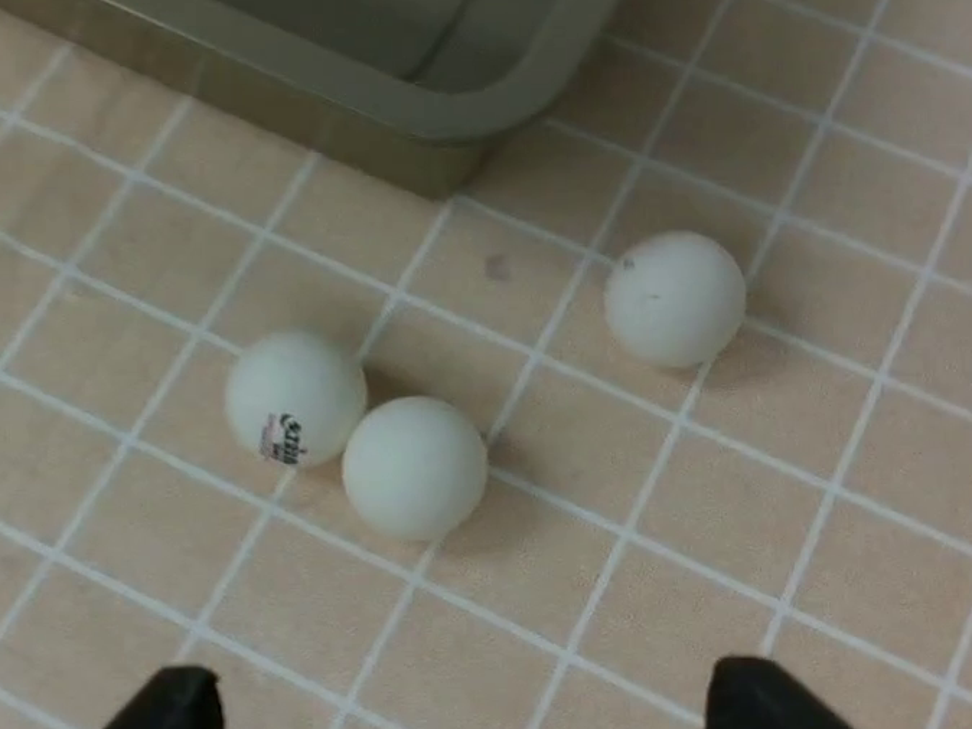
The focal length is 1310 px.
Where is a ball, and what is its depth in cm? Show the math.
Location: (414, 461)
Edge pixels: (364, 418), (465, 519)
Size in pixels = √((465 − 364)² + (519 − 418)²) = 143 px
True size ≈ 3.9 cm
Depth = focal length × true size / size in pixels = 1310 × 3.9 / 143 = 35.7 cm
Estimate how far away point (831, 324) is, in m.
0.402
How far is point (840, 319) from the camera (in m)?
0.403
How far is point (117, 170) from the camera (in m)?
0.424
